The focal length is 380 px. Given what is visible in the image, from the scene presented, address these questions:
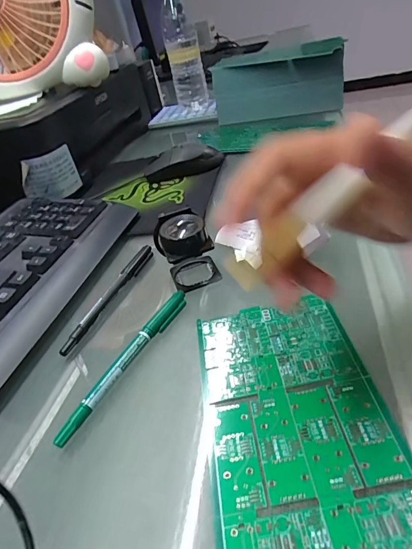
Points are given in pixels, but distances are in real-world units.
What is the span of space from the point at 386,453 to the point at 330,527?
46 millimetres

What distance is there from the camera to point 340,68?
602 mm

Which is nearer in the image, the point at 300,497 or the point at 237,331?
the point at 300,497

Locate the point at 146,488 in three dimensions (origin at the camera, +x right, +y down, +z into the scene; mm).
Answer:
(-31, 112, 202)

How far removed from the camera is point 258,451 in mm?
205

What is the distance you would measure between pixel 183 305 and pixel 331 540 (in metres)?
0.186

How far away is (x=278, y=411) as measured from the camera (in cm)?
22.1

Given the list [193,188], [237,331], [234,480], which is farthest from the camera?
[193,188]

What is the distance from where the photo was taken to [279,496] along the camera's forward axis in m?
0.184

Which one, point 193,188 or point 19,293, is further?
point 193,188

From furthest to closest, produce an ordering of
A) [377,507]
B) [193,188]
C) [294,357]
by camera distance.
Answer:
[193,188] → [294,357] → [377,507]

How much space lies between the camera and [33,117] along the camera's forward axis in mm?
485

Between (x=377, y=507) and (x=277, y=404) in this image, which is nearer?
(x=377, y=507)

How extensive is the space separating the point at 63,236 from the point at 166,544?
11.87 inches

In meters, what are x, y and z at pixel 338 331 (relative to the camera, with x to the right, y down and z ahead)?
(0.090, 0.039, 0.257)

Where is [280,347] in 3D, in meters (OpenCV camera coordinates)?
(0.051, 0.050, 0.258)

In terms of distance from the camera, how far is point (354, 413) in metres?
0.210

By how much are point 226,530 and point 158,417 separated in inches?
2.98

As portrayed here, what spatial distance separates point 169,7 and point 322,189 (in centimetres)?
72.0

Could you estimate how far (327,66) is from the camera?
0.595 meters

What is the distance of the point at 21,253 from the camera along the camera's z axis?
386 mm

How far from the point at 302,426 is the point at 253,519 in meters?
0.054

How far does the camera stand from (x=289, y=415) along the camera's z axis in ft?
0.714
